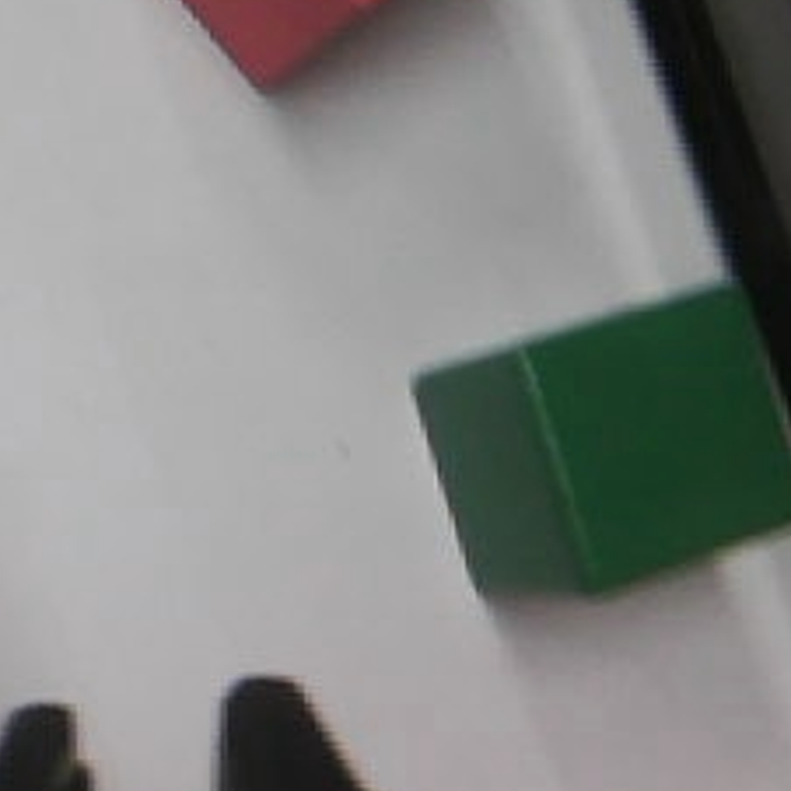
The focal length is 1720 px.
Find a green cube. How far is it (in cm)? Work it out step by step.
Location: (610, 449)
Opposite edges: (451, 502), (775, 402)
Span in the image = √((775 − 451)² + (502 − 402)²) = 339 px
Actual span ≈ 6.5 cm
Depth = focal length × actual span / span in the image = 1720 × 6.5 / 339 = 33.0 cm
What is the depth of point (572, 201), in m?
0.373
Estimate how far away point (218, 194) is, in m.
0.354
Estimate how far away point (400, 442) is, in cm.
35.8
